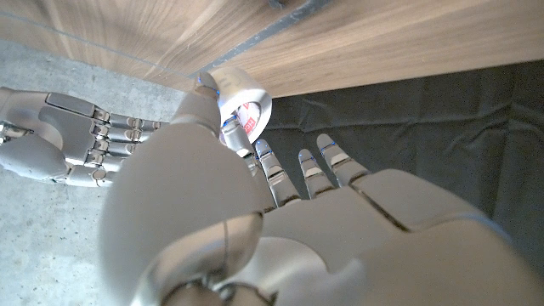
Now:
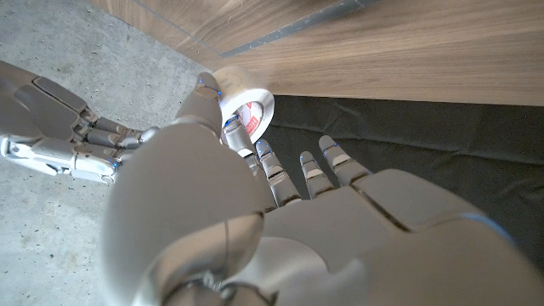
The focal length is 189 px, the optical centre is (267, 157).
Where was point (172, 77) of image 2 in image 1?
[146, 106]
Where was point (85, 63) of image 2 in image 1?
hidden
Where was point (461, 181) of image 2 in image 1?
[416, 146]
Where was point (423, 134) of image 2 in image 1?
[380, 112]
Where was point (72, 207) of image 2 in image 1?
[68, 257]
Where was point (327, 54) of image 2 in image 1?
[283, 60]
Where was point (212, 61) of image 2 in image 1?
[181, 83]
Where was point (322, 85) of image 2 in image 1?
[287, 86]
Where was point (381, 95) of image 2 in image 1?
[339, 85]
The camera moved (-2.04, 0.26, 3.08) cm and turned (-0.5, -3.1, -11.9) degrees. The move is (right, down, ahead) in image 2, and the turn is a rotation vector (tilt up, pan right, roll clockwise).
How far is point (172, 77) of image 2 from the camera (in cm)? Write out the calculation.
Same point in image 1: (146, 106)
Lens distortion: small, but non-square pixels can throw off triangulation
Estimated depth ≈ 67.9 cm
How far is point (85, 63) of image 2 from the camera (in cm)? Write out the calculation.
Same point in image 1: hidden, so can't triangulate
Estimated depth ≈ 54.6 cm
